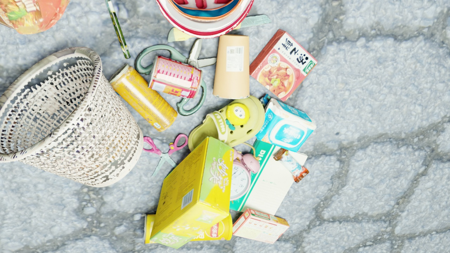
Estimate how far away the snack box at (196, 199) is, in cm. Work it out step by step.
Opposite edges: (209, 136), (183, 245)
Real size across the line of sight ≈ 23.2 cm
Size in the image = √((209 - 183)² + (245 - 136)²) = 112 px
Focal length ≈ 320 px
Depth = focal length · real size / size in the image = 320 · 23.2 / 112 = 66.3 cm
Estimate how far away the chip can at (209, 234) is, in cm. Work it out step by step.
Opposite edges: (144, 229), (232, 228)
Real size across the line of sight ≈ 21.9 cm
Size in the image = √((232 - 144)² + (229 - 228)²) = 88 px
Depth = focal length · real size / size in the image = 320 · 21.9 / 88 = 79.6 cm
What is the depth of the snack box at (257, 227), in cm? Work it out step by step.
Opposite edges: (236, 220), (284, 231)
Real size across the line of sight ≈ 13.1 cm
Size in the image = √((284 - 236)² + (231 - 220)²) = 49 px
Depth = focal length · real size / size in the image = 320 · 13.1 / 49 = 85.6 cm
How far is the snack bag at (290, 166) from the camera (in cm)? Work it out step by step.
Opposite edges: (278, 150), (303, 177)
Real size across the line of sight ≈ 9.2 cm
Size in the image = √((303 - 278)² + (177 - 150)²) = 37 px
Depth = focal length · real size / size in the image = 320 · 9.2 / 37 = 79.6 cm
